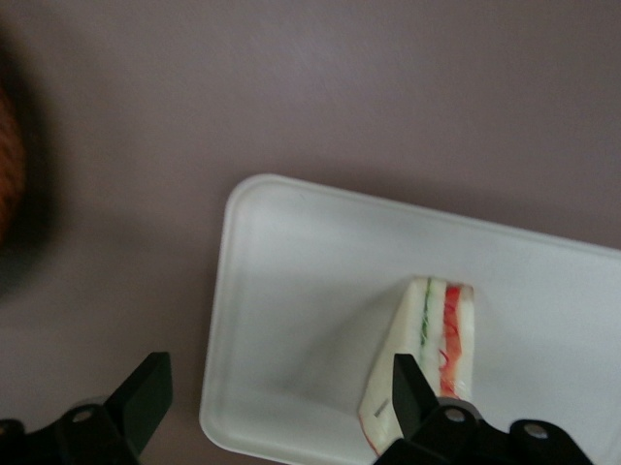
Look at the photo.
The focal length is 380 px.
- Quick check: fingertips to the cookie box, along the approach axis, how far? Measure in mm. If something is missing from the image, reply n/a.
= n/a
